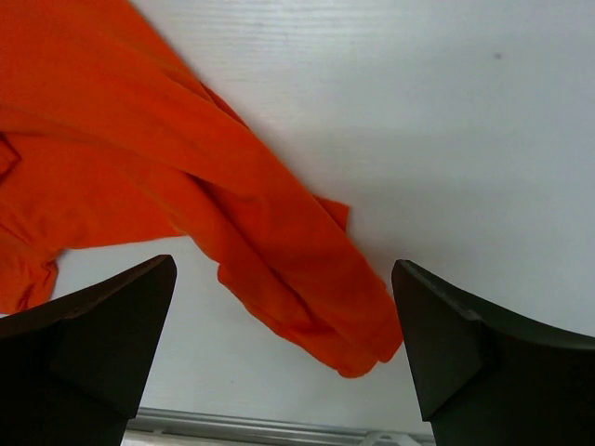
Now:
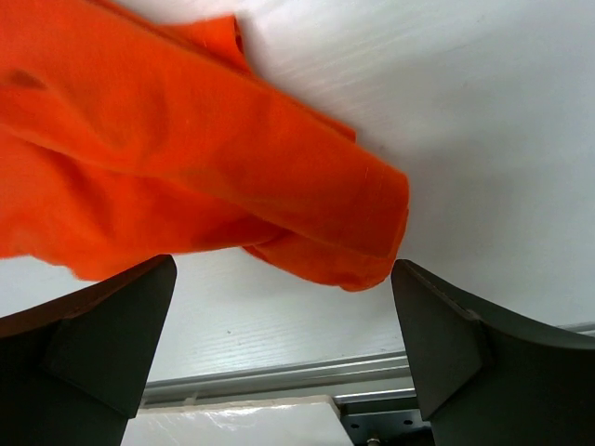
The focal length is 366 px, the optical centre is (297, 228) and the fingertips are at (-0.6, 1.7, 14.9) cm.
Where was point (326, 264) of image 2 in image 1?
[339, 355]
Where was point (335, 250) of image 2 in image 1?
[352, 349]
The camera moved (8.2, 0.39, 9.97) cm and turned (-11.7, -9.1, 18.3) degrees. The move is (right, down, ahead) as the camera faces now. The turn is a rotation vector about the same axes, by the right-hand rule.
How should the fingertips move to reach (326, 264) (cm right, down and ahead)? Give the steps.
Match in image 1: (339, 355)
Lens distortion: small
Corrected for the turn = (339, 355) rotated by (11.7, 9.1, -18.3) degrees = (422, 252)
Parallax in x = 422 - 326 = 96 px
Pixels from centre = 422 - 297 = 125 px
Depth = (focal length × move right - pixels from centre × move ahead) / parallax = (366 × 8.2 - 125 × 9.97) / 96 = (3001.2 - 1246.25) / 96 = 1754.95 / 96 = 18.3 cm
Right of the camera = (x - centre x) × depth / focal length = (326 - 297) × 18.3 / 366 = 1.5 cm
Down from the camera = (y - centre y) × depth / focal length = (264 - 228) × 18.3 / 366 = 1.8 cm
Offset = (right, down, depth) - fingertips = (1.5, 1.8, 18.3) - (-0.6, 1.7, 14.9) = (2.1, 0.1, 3.4) cm
If I closed now, would that point be between the fingertips? no
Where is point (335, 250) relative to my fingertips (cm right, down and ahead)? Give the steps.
Match in image 1: (352, 349)
Lens distortion: small
Corrected for the turn = (352, 349) rotated by (11.7, 9.1, -18.3) degrees = (433, 242)
Parallax in x = 433 - 335 = 98 px
Pixels from centre = 433 - 297 = 136 px
Depth = (focal length × move right - pixels from centre × move ahead) / parallax = (366 × 8.2 - 136 × 9.97) / 98 = (3001.2 - 1355.92) / 98 = 1645.28 / 98 = 16.8 cm
Right of the camera = (x - centre x) × depth / focal length = (335 - 297) × 16.8 / 366 = 1.7 cm
Down from the camera = (y - centre y) × depth / focal length = (250 - 228) × 16.8 / 366 = 1.0 cm
Offset = (right, down, depth) - fingertips = (1.7, 1.0, 16.8) - (-0.6, 1.7, 14.9) = (2.3, -0.7, 1.9) cm
If I closed now, would that point be between the fingertips? no
